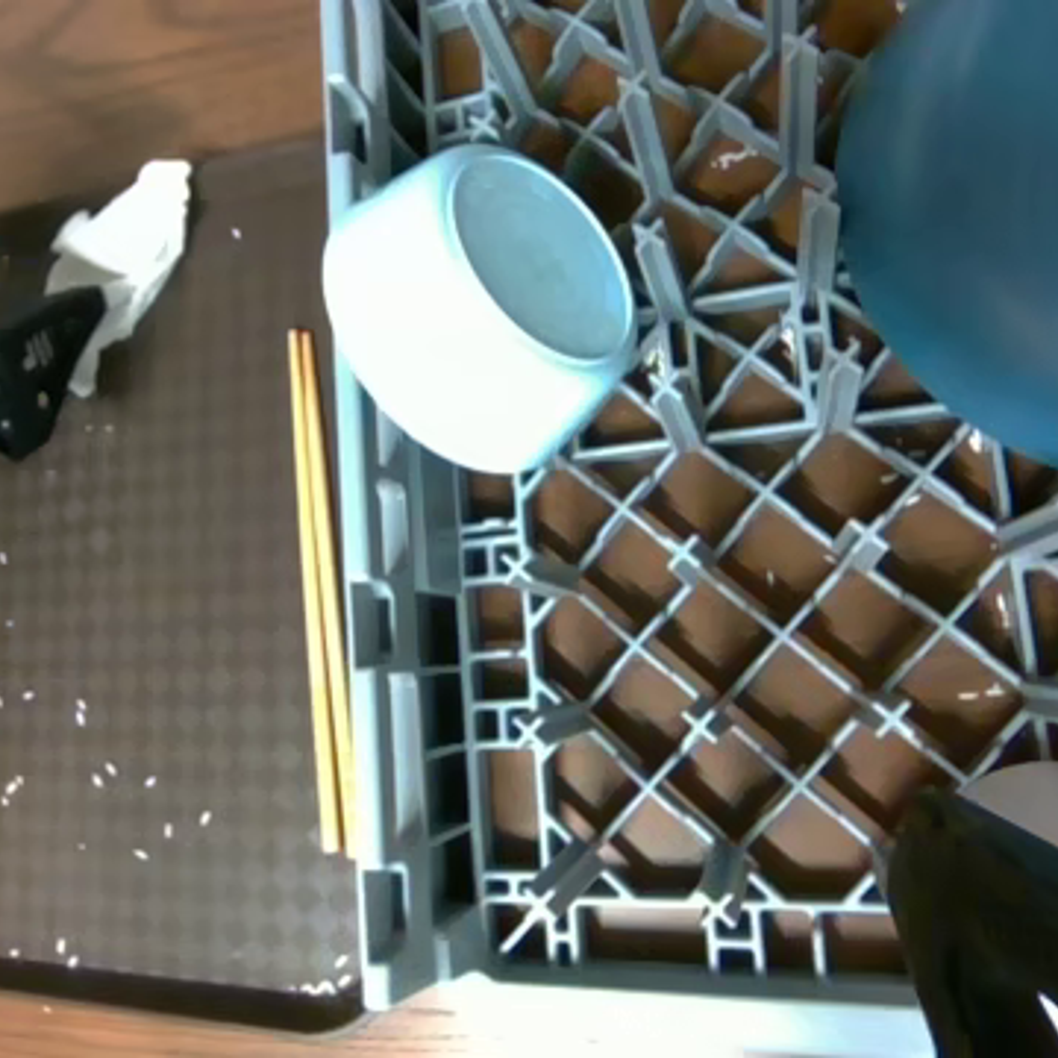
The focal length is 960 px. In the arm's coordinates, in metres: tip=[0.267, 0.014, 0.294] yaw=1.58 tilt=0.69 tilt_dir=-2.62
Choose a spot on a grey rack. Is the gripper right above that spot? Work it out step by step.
Grey rack: pixel (750, 310)
Where the gripper would land: (691, 730)
Error right in the picture ≈ 0.028 m
Error up in the picture ≈ 0.163 m
Picture right, in the arm's axes = (cos(yaw), sin(yaw)) = (cos(1.58), sin(1.58)) = (-0.009, 1.000)
Picture up, in the arm's axes = (-sin(yaw), cos(yaw)) = (-1.000, -0.009)
Move = error right × picture right + error up × picture up = 0.028 × (-0.009, 1.000) + 0.163 × (-1.000, -0.009) = (-0.163, 0.027) m
Target = tip + move = (0.267, 0.014) + (-0.163, 0.027) = (0.104, 0.041) m
Length of the move = √((-0.163)² + 0.027²) = 0.165 m
Lined up (within 0.02 m)? 0.165 ≥ 0.02, so no
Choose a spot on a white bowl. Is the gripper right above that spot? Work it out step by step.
White bowl: pixel (477, 283)
Where the gripper would land: (691, 730)
Error right in the picture ≈ -0.049 m
Error up in the picture ≈ 0.140 m
Picture right, in the arm's axes = (cos(yaw), sin(yaw)) = (cos(1.58), sin(1.58)) = (-0.009, 1.000)
Picture up, in the arm's axes = (-sin(yaw), cos(yaw)) = (-1.000, -0.009)
Move = error right × picture right + error up × picture up = -0.049 × (-0.009, 1.000) + 0.140 × (-1.000, -0.009) = (-0.140, -0.050) m
Target = tip + move = (0.267, 0.014) + (-0.140, -0.050) = (0.127, -0.036) m
Length of the move = √((-0.140)² + (-0.050)²) = 0.149 m
Lined up (within 0.02 m)? 0.149 ≥ 0.02, so no
